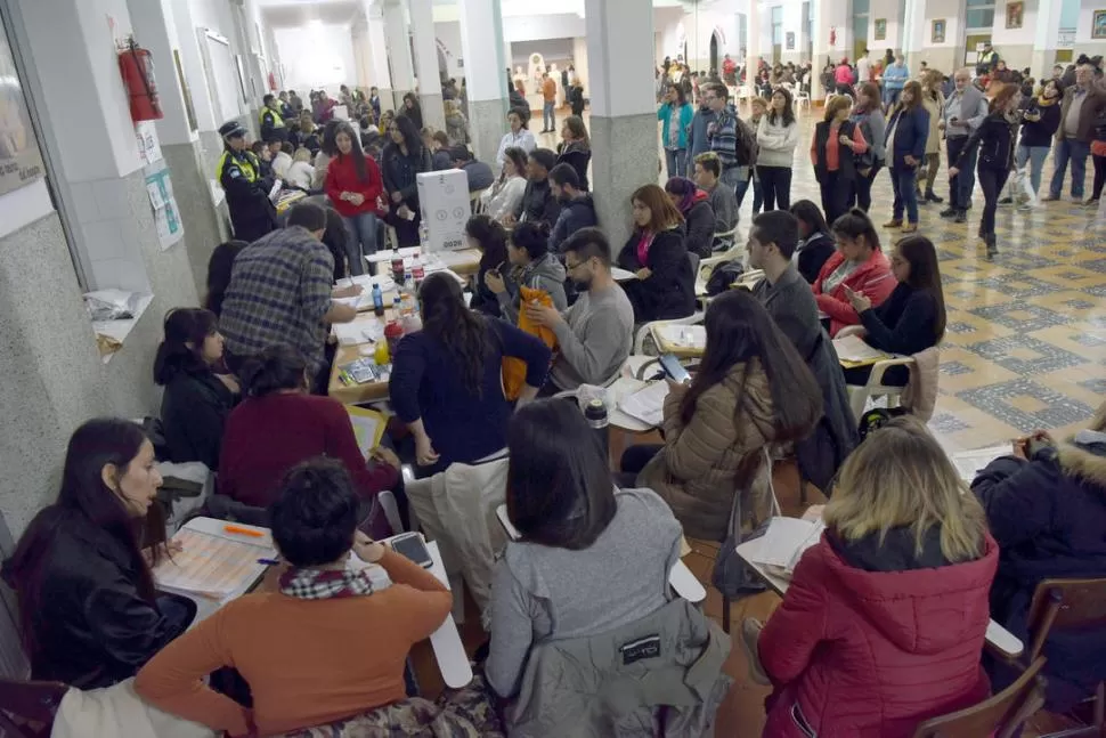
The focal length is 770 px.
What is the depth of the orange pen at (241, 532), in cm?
246.7
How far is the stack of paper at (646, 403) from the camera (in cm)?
328.5
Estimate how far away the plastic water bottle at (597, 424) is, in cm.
307.0
